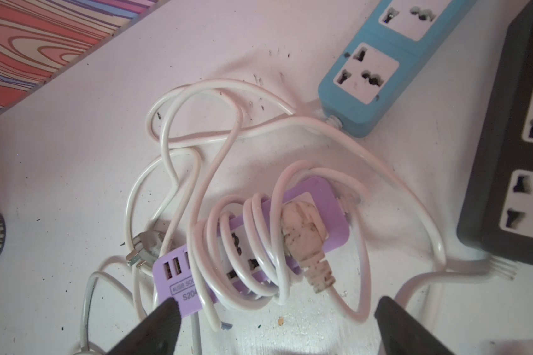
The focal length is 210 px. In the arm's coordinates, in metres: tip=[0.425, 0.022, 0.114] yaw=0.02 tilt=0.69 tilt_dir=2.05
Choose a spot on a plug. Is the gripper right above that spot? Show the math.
Plug: at (302, 226)
Where the gripper would land: (303, 280)
Error right in the picture ≈ 0.005 m
Error up in the picture ≈ 0.034 m
Picture right, in the arm's axes = (cos(yaw), sin(yaw)) = (cos(0.02), sin(0.02)) = (1.000, 0.020)
Picture up, in the arm's axes = (-sin(yaw), cos(yaw)) = (-0.020, 1.000)
Move = error right × picture right + error up × picture up = 0.005 × (1.000, 0.020) + 0.034 × (-0.020, 1.000) = (0.004, 0.034) m
Goal = tip + move = (0.425, 0.022) + (0.004, 0.034) = (0.429, 0.056) m
Length of the move = √(0.004² + 0.034²) = 0.034 m
Lined up (within 0.02 m)? 0.034 ≥ 0.02, so no
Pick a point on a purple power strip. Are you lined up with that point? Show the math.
Purple power strip: at (174, 284)
Where the gripper would land: (303, 280)
Error right in the picture ≈ -0.107 m
Error up in the picture ≈ -0.012 m
Picture right, in the arm's axes = (cos(yaw), sin(yaw)) = (cos(0.02), sin(0.02)) = (1.000, 0.020)
Picture up, in the arm's axes = (-sin(yaw), cos(yaw)) = (-0.020, 1.000)
Move = error right × picture right + error up × picture up = -0.107 × (1.000, 0.020) + (-0.012) × (-0.020, 1.000) = (-0.107, -0.014) m
Goal = tip + move = (0.425, 0.022) + (-0.107, -0.014) = (0.318, 0.008) m
Length of the move = √((-0.107)² + (-0.014)²) = 0.108 m
Lined up (within 0.02 m)? 0.108 ≥ 0.02, so no
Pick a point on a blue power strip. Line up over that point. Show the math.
Blue power strip: at (405, 29)
Where the gripper would land: (303, 280)
Error right in the picture ≈ 0.076 m
Error up in the picture ≈ 0.173 m
Picture right, in the arm's axes = (cos(yaw), sin(yaw)) = (cos(0.02), sin(0.02)) = (1.000, 0.020)
Picture up, in the arm's axes = (-sin(yaw), cos(yaw)) = (-0.020, 1.000)
Move = error right × picture right + error up × picture up = 0.076 × (1.000, 0.020) + 0.173 × (-0.020, 1.000) = (0.073, 0.175) m
Goal = tip + move = (0.425, 0.022) + (0.073, 0.175) = (0.498, 0.197) m
Length of the move = √(0.073² + 0.175²) = 0.190 m
Already lined up (within 0.02 m)? 0.190 ≥ 0.02, so no
